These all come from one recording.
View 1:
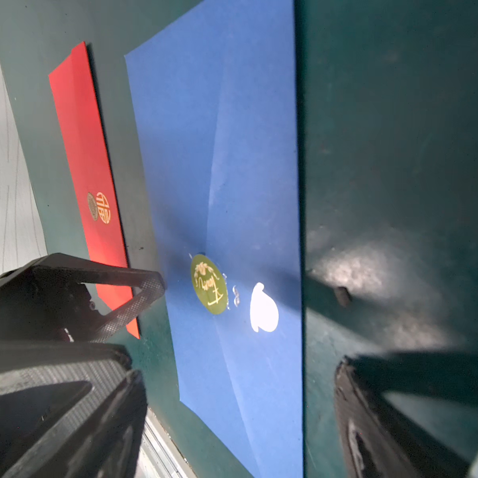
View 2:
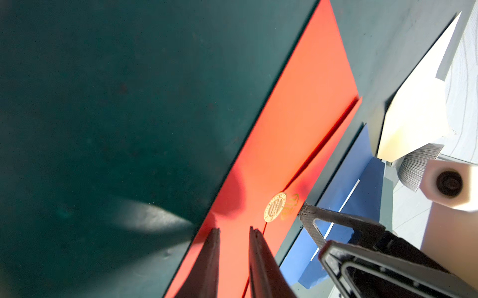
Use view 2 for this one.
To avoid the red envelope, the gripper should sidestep left.
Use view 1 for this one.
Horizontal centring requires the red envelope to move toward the right.
